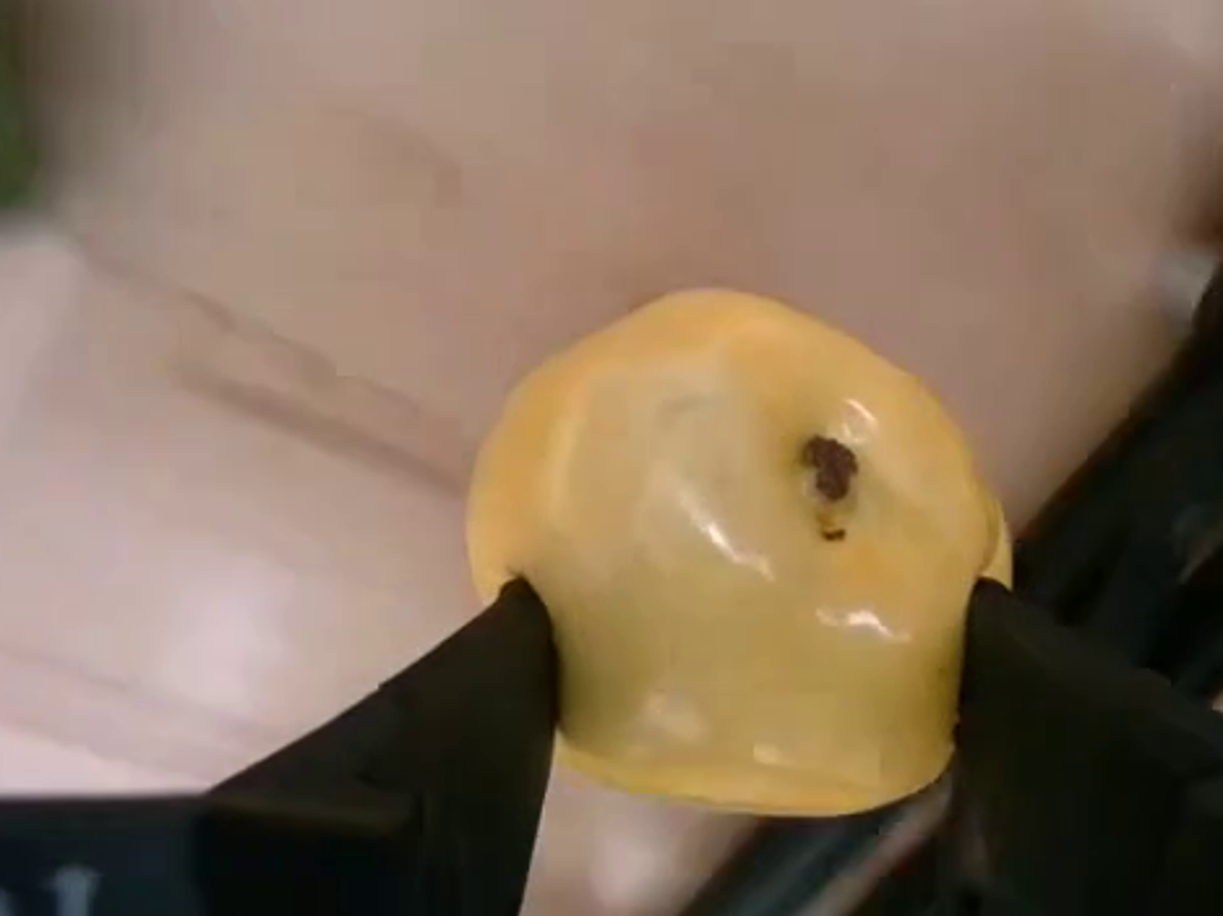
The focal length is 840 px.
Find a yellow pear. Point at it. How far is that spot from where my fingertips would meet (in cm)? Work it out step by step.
Where the fingertips would meet: pixel (750, 615), depth ≈ 10.9 cm
Yellow pear: pixel (731, 499), depth ≈ 8.8 cm
Ahead = object depth − fingertip depth = 8.8 − 10.9 = -2.1 cm
Right of the fingertips ≈ -0.4 cm
Down from the fingertips ≈ -1.6 cm
Distance = √(ahead² + right² + down²) = √((-2.1)² + (-0.4)² + (-1.6)²) = 2.7 cm
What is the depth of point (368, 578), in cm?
19.5
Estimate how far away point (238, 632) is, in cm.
19.7
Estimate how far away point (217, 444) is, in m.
0.177
